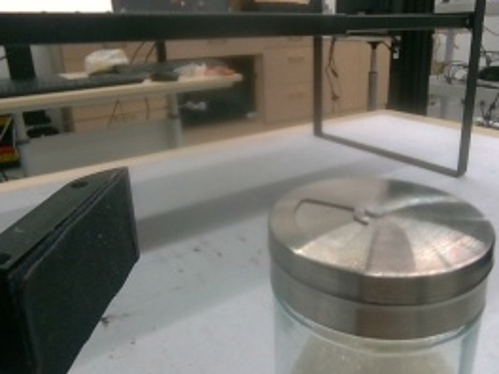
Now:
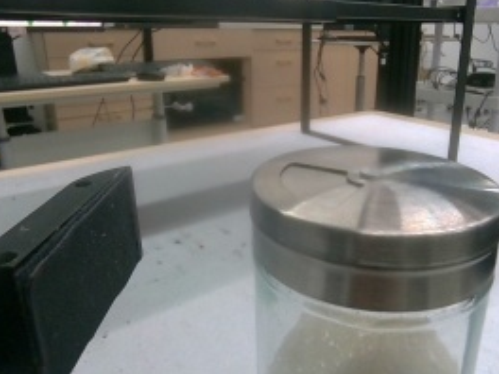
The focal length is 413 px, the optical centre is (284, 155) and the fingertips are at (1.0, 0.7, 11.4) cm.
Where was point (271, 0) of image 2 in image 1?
[281, 19]
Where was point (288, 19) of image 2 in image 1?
[298, 35]
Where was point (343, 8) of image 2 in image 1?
[352, 21]
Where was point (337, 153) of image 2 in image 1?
[345, 188]
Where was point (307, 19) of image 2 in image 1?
[317, 34]
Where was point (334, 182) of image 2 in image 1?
[341, 220]
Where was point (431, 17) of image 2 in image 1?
[440, 26]
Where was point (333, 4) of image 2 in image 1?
[342, 19]
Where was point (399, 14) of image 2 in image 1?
[408, 23]
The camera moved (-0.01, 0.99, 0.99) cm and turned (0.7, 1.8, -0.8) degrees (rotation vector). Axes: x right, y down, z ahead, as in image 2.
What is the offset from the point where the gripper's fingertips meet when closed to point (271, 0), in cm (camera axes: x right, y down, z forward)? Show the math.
In image 1: (281, 19)
Lens distortion: small
Without the rotation = (281, 19) rotated by (-0.7, -1.8, 0.8) degrees = (270, 24)
Disparity in y = 24 - 0 = 24 px
Pixels from centre = 24 - 155 = -131 px
Depth = (focal length * move down - pixels from centre * move ahead) / disparity = (413 * 0.99 - (-131) * 0.99) / 24 = (408.87 - (-129.69)) / 24 = 538.56 / 24 = 22.4 cm
Right of the camera = (x - centre x) * depth / focal length = (271 - 284) * 22.4 / 413 = -0.7 cm
Down from the camera = (y - centre y) * depth / focal length = (0 - 155) * 22.4 / 413 = -8.4 cm
From the fingertips = (right, down, depth) - fingertips = (-0.7, -8.4, 22.4) - (1.0, 0.7, 11.4) = (-1.7, -9.1, 11.0) cm
Would closing now pinch that exact spot? no
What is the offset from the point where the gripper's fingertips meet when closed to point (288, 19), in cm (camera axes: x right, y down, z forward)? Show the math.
In image 1: (298, 35)
Lens distortion: small
Without the rotation = (298, 35) rotated by (-0.7, -1.8, 0.8) degrees = (287, 41)
Disparity in y = 41 - 19 = 22 px
Pixels from centre = 41 - 155 = -114 px
Depth = (focal length * move down - pixels from centre * move ahead) / disparity = (413 * 0.99 - (-114) * 0.99) / 22 = (408.87 - (-112.86)) / 22 = 521.73 / 22 = 23.7 cm
Right of the camera = (x - centre x) * depth / focal length = (288 - 284) * 23.7 / 413 = 0.2 cm
Down from the camera = (y - centre y) * depth / focal length = (19 - 155) * 23.7 / 413 = -7.8 cm
From the fingertips = (right, down, depth) - fingertips = (0.2, -7.8, 23.7) - (1.0, 0.7, 11.4) = (-0.8, -8.5, 12.3) cm
Would closing now pinch that exact spot? no
